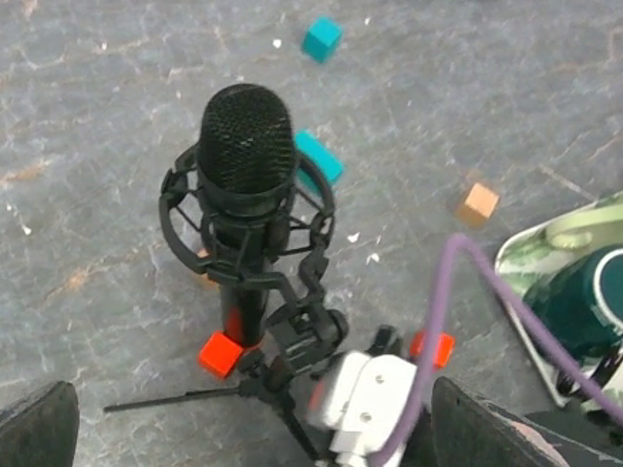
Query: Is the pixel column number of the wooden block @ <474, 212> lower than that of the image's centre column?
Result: no
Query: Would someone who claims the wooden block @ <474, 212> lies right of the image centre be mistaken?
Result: no
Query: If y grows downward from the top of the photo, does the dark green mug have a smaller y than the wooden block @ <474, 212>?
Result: no
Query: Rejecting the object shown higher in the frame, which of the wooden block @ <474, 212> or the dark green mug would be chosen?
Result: the dark green mug
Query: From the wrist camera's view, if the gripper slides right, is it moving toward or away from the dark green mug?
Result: toward
